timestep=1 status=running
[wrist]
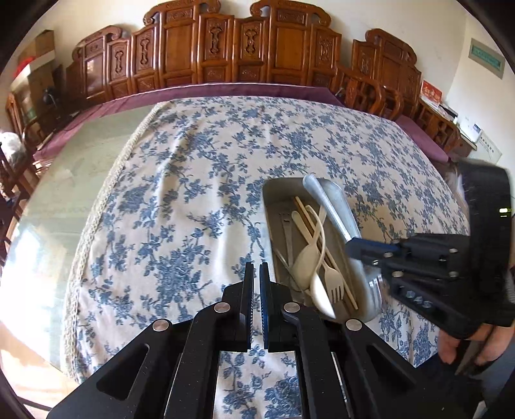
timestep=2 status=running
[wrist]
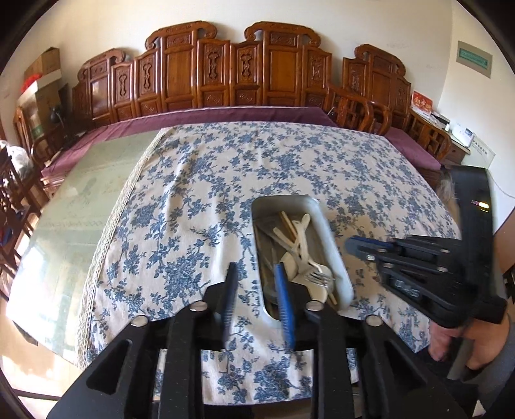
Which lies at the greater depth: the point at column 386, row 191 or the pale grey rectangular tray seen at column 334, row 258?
The point at column 386, row 191.
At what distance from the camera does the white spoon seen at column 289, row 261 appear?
29.4 centimeters.
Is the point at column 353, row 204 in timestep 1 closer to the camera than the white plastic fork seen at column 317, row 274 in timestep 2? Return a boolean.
False
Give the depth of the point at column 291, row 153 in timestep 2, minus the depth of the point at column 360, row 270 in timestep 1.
31.5 centimeters.
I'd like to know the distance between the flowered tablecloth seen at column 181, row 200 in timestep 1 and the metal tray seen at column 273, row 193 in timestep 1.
15.2 centimeters.
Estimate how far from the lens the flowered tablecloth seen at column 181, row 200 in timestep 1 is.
30.8 centimeters.
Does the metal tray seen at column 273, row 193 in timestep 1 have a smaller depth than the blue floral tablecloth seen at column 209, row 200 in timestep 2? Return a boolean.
True
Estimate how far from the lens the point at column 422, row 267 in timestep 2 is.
11.1 centimeters.
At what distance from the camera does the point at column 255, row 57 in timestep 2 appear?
98.2 centimeters.
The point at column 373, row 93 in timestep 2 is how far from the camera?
110.4 centimeters.
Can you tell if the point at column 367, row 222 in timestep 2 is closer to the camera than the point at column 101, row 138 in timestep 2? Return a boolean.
True
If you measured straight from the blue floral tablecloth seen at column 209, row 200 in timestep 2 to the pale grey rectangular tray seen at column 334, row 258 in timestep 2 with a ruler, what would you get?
26.8 centimeters.
